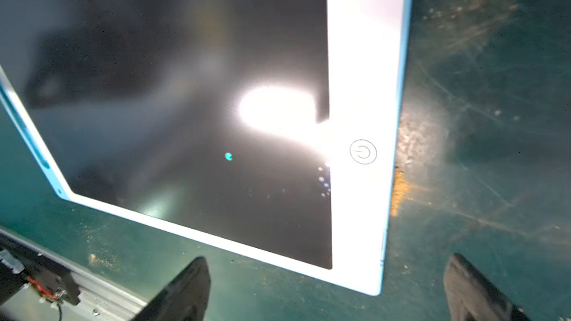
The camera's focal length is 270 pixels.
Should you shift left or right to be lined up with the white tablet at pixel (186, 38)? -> left
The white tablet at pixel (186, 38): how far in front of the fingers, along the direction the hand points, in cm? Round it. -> 7 centimetres
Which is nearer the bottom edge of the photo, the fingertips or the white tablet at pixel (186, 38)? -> the fingertips
